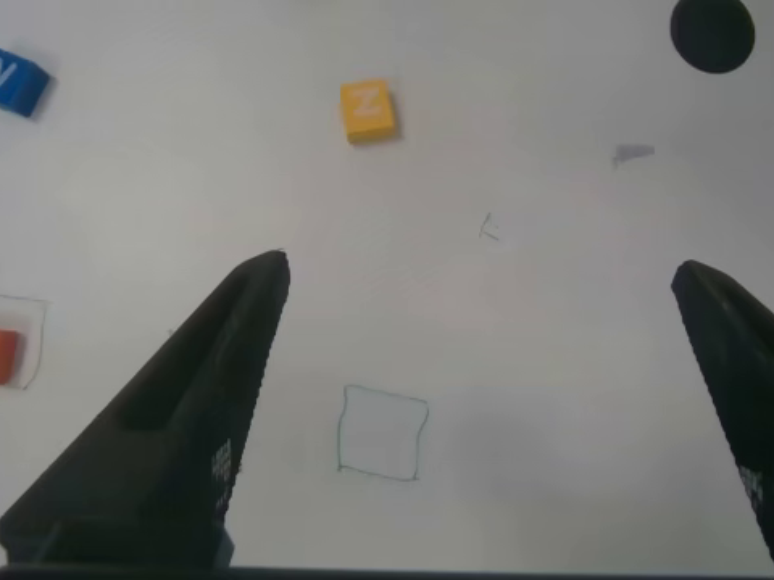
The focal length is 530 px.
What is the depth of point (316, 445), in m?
0.301
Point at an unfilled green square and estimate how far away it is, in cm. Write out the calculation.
Pixel: (382, 434)
Edge pixels: (373, 474), (387, 393)
Size in pixels = √((387 − 373)² + (474 − 393)²) = 82 px
Real size ≈ 4.7 cm
Depth = focal length × real size / size in pixels = 530 × 4.7 / 82 = 30.4 cm
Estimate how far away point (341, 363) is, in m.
0.306
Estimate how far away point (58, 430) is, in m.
0.289
